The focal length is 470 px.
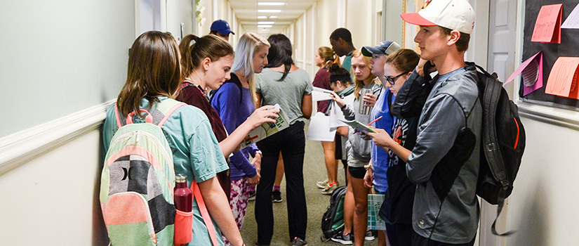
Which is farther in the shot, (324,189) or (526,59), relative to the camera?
(324,189)

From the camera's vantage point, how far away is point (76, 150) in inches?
51.8

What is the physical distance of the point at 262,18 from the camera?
18.6 metres

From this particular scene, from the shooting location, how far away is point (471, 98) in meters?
1.58

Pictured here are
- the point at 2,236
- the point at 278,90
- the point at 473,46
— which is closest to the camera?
the point at 2,236

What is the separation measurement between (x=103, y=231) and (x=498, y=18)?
216 centimetres

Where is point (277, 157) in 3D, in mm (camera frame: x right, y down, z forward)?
(-85, 248, 3363)

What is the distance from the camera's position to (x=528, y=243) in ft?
6.29

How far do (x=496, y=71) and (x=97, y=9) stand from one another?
198 cm

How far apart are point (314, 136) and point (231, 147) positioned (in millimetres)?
1685

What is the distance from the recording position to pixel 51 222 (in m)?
1.11

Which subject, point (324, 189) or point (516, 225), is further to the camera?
point (324, 189)

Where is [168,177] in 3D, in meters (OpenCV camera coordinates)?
(-0.33, 0.15, 1.27)

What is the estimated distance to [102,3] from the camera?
170cm

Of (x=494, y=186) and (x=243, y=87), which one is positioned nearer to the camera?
(x=494, y=186)

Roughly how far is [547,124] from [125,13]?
182 cm

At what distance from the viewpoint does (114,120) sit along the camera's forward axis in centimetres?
156

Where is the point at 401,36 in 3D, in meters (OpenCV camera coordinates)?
(0.99, -0.77, 4.19)

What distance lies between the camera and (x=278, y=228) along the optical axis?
12.7 ft

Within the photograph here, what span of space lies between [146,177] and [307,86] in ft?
7.71

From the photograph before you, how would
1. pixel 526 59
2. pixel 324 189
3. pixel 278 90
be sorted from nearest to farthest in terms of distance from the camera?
pixel 526 59, pixel 278 90, pixel 324 189

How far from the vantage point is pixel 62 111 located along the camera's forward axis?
1255 millimetres

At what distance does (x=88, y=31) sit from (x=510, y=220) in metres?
1.90
